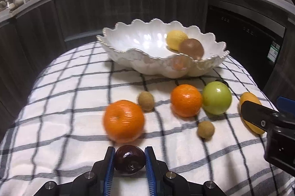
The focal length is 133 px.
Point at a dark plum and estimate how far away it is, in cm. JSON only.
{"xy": [130, 159], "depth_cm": 10.3}
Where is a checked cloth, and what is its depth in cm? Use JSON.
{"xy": [55, 121], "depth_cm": 18.1}
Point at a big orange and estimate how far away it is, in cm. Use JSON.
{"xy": [124, 120], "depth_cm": 13.3}
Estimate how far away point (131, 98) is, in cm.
20.5
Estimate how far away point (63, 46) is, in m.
0.770
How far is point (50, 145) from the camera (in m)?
0.153
